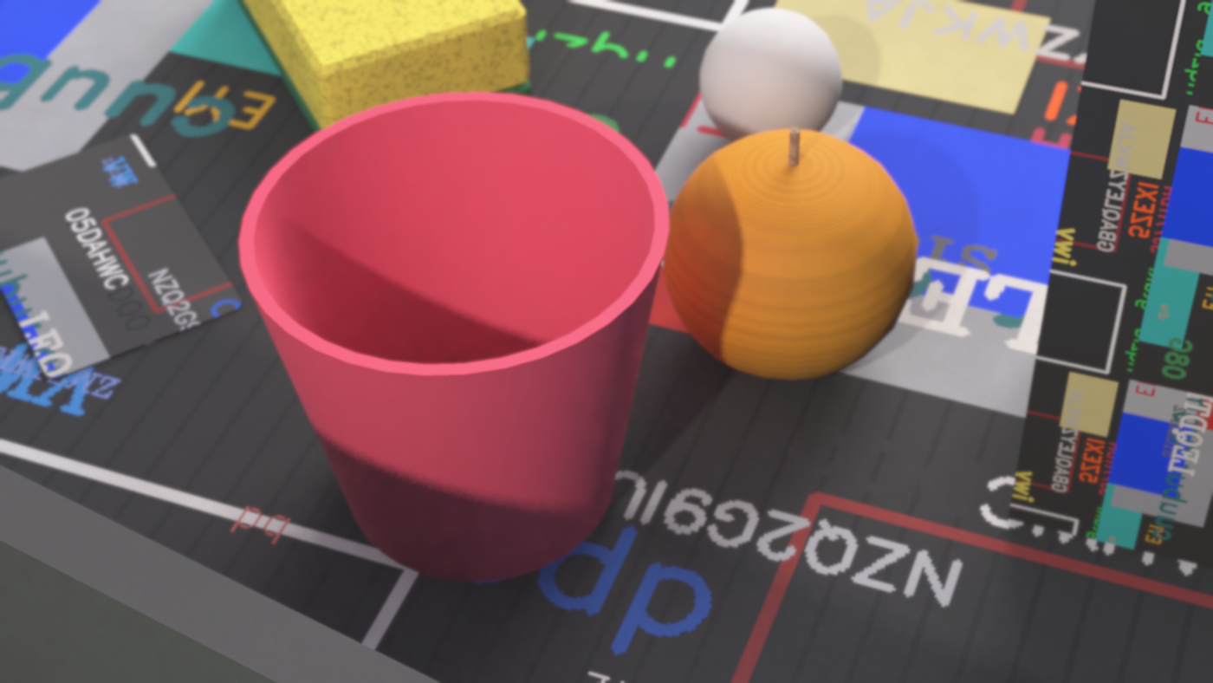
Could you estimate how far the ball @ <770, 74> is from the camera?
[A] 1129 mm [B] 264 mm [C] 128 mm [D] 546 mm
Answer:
D
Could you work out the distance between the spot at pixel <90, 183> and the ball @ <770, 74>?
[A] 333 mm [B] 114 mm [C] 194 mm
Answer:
C
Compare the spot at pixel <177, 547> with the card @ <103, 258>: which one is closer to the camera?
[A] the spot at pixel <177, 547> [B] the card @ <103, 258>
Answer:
A
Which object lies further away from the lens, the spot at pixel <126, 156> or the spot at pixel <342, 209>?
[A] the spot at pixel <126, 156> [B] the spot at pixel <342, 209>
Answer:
A
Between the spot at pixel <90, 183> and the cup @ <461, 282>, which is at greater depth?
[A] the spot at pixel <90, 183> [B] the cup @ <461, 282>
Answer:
A
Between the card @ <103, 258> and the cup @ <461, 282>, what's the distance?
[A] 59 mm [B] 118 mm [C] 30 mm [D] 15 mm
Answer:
B
